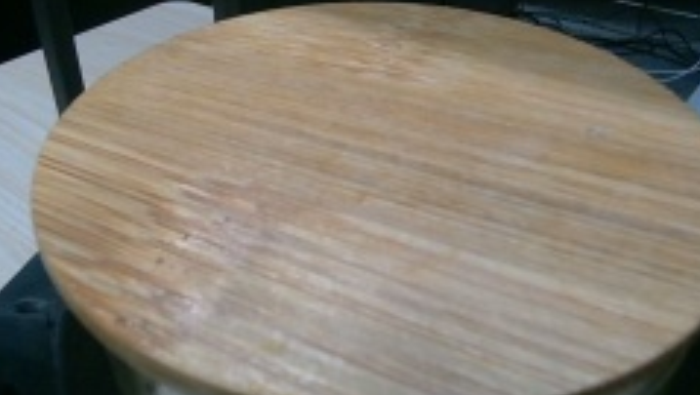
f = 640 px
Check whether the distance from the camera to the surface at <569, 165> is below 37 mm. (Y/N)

N

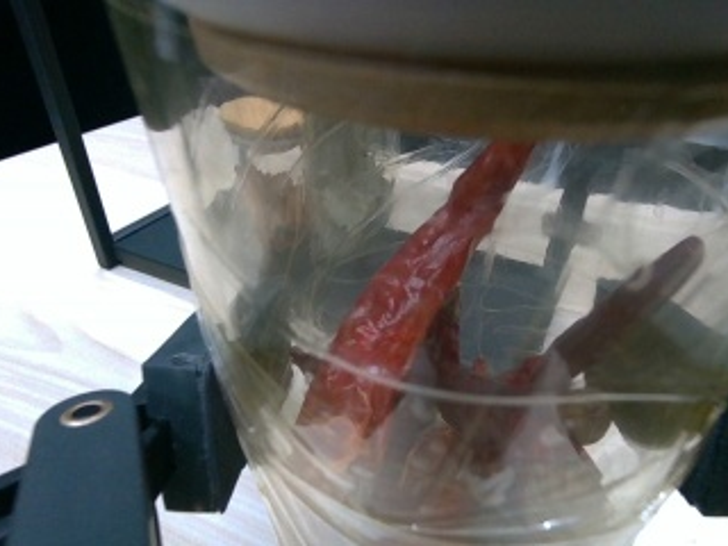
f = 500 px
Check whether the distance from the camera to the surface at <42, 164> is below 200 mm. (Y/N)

N

